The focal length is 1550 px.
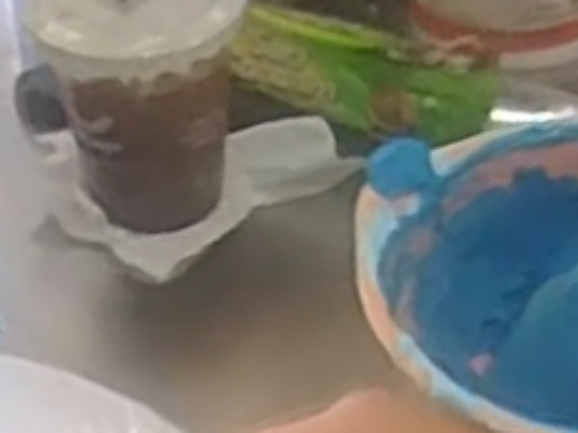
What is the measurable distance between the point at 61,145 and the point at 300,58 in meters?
0.117

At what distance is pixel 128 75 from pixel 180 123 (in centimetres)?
3.9

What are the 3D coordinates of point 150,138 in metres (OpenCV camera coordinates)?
(-0.058, -0.033, 0.650)

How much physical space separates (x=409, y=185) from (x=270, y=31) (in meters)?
0.176

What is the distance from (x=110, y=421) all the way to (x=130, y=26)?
265 millimetres

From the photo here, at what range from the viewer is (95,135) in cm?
64.9

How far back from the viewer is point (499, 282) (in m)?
0.606

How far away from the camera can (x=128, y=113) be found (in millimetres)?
645

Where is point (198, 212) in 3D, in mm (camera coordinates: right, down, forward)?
(-41, -2, 700)

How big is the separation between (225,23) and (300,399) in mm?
204

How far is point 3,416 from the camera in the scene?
405mm

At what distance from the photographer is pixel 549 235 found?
61.0 centimetres

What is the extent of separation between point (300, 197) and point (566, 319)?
0.539ft

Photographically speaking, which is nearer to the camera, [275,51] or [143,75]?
[143,75]

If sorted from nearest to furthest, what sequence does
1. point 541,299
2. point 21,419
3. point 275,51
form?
1. point 21,419
2. point 541,299
3. point 275,51

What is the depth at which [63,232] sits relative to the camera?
2.303 feet

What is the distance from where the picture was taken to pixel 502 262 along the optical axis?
1.993ft

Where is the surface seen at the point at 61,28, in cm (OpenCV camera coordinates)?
(-9.2, -7.6, 63.2)

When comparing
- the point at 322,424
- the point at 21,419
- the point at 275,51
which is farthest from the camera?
the point at 275,51

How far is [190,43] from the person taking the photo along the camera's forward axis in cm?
63.9

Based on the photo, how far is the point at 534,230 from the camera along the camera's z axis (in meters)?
0.610

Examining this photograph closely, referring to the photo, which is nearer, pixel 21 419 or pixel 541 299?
pixel 21 419
